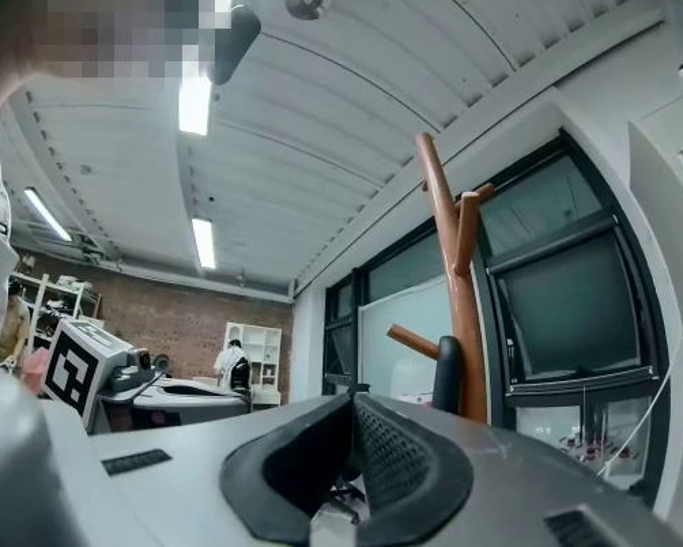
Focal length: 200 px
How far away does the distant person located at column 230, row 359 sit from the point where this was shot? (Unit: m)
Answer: about 2.712 m
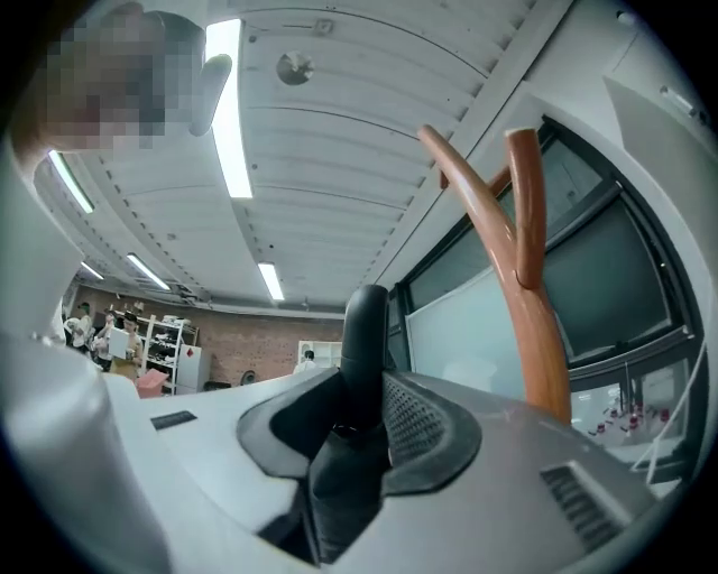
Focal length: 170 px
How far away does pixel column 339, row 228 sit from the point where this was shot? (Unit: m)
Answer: about 2.054 m
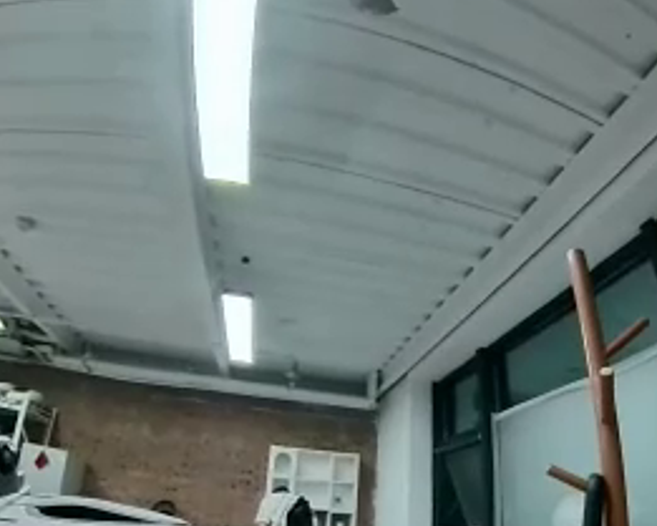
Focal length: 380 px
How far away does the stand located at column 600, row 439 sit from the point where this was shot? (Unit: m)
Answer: about 0.422 m
